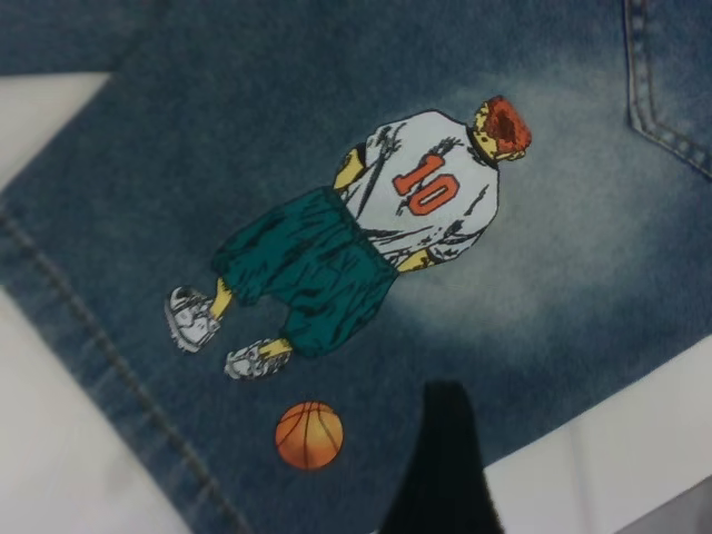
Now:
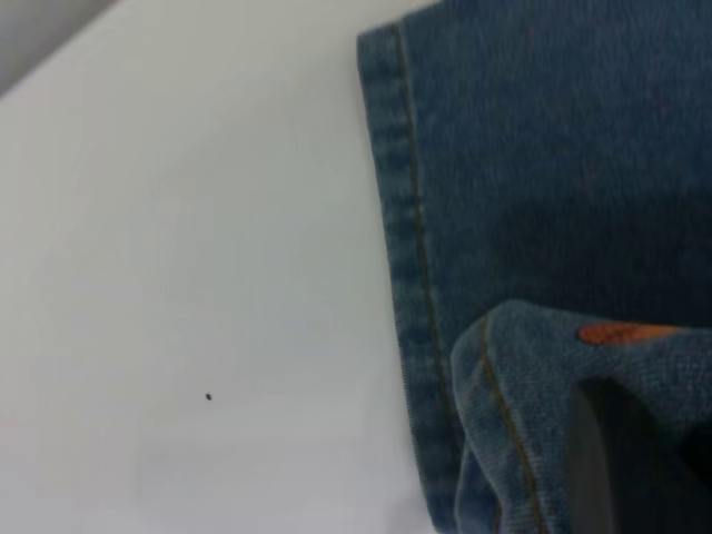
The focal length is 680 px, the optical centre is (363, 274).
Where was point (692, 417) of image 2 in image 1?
on the gripper
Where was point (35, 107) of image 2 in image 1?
out of view
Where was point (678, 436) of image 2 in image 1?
on the gripper
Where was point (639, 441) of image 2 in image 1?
on the gripper
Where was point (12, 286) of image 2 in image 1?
out of view
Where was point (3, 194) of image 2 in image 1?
out of view
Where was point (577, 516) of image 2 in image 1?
on the gripper
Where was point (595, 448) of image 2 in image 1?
on the gripper
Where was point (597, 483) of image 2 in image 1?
on the gripper
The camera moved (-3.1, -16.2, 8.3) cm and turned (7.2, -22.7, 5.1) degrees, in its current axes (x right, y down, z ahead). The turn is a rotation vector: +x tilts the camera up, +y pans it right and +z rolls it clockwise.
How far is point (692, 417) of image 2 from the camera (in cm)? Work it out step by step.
Same point in image 1: it moves with the camera, so can't triangulate
Depth ≈ 11.0 cm
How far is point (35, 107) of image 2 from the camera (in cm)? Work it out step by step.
Same point in image 1: out of view, so can't triangulate
Depth ≈ 31.7 cm
